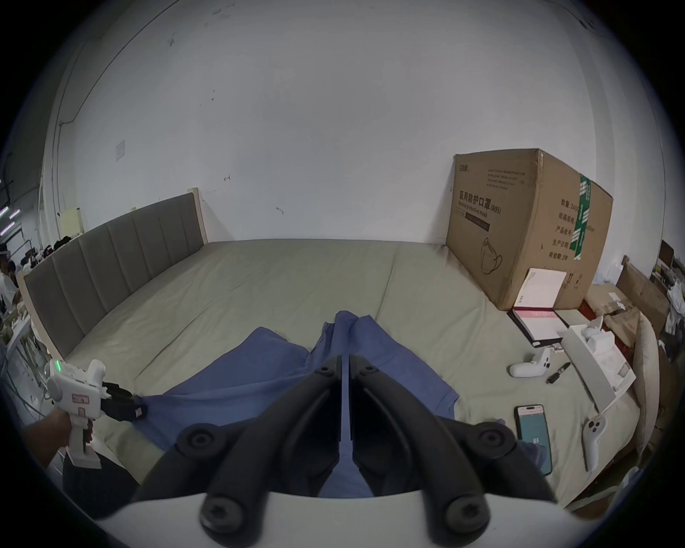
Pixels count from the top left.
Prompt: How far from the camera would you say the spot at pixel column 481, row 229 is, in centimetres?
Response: About 65.6 centimetres.

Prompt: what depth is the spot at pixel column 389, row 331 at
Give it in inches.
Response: It's 18.2 inches away.

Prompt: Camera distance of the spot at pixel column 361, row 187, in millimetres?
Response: I'd say 968 millimetres.

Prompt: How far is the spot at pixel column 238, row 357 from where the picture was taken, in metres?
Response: It's about 0.385 metres away.

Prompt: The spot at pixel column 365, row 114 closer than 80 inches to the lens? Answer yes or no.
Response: Yes

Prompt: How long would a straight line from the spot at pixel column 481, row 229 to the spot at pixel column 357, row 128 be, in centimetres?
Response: approx 73.2 centimetres

